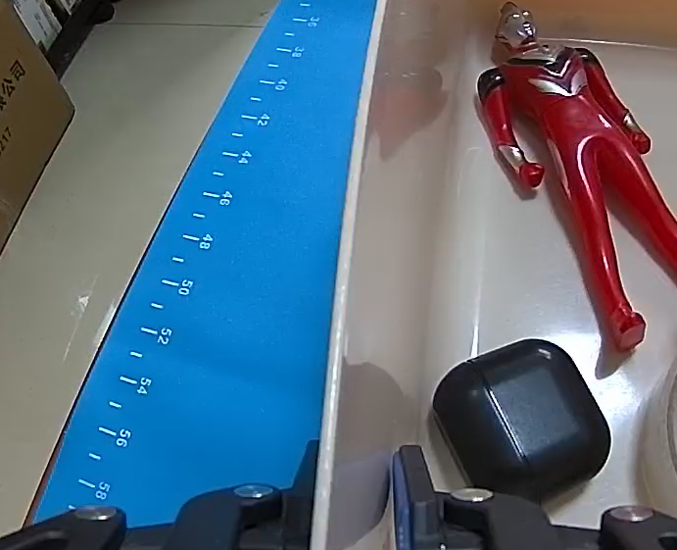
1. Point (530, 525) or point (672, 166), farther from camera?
point (672, 166)
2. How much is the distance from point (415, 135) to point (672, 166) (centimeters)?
13.2
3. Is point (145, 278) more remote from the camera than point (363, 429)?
yes
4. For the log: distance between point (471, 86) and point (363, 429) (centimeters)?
18.8
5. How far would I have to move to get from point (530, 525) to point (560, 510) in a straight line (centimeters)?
12.7
